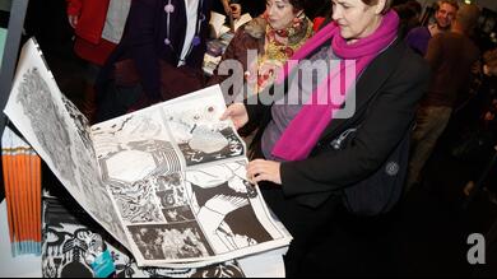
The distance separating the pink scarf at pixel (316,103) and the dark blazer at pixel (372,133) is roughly 22 centimeters.
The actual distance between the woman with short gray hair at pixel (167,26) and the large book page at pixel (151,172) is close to 79 centimeters.
